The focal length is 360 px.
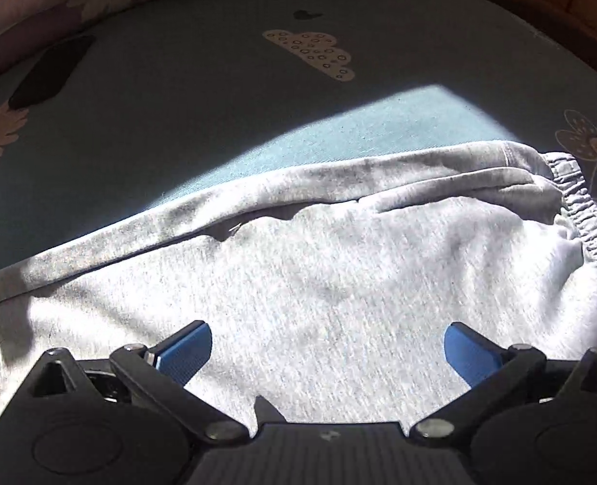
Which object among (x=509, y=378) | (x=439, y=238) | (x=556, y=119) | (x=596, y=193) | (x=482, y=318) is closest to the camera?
(x=509, y=378)

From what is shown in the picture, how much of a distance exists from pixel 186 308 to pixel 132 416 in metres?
0.117

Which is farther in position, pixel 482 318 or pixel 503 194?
pixel 503 194

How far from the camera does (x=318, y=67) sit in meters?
0.312

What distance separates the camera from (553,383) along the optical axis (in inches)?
2.95

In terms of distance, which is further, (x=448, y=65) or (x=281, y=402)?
(x=448, y=65)

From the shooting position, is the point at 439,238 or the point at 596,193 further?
the point at 596,193

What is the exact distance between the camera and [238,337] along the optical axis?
0.173 metres

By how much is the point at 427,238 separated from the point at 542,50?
468 millimetres

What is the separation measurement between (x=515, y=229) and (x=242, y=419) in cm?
20.7

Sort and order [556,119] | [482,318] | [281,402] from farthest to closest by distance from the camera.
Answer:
1. [556,119]
2. [482,318]
3. [281,402]

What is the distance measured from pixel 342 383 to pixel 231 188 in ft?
0.412

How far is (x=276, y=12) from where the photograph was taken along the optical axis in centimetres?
39.3

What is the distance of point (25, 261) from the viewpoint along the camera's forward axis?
0.610 ft

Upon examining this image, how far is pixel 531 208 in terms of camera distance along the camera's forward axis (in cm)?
22.6

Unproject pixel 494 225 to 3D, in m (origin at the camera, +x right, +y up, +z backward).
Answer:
(0.130, 0.011, -0.215)

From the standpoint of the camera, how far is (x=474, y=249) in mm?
204

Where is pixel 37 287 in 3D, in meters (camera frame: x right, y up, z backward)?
(-0.167, -0.028, -0.183)

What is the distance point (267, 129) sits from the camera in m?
0.259

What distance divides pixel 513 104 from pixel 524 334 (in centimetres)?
25.4

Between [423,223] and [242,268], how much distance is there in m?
0.111

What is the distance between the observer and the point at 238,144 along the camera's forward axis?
25.0cm

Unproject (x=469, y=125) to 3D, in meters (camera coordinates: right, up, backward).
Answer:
(0.147, 0.102, -0.275)
